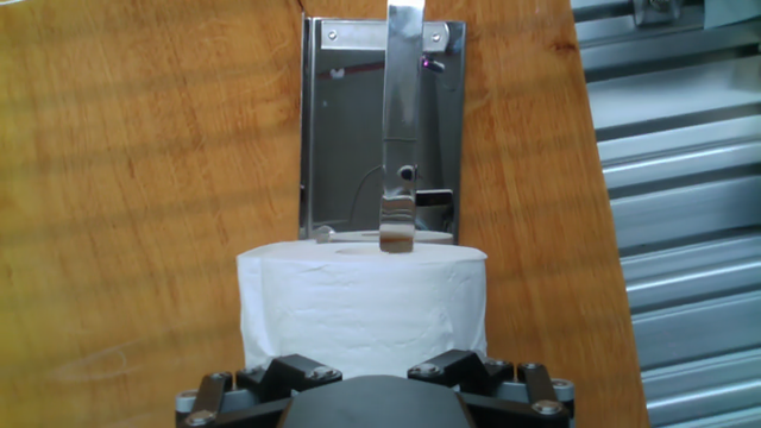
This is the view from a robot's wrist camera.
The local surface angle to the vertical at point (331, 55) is 86 degrees.
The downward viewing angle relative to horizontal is 87 degrees.
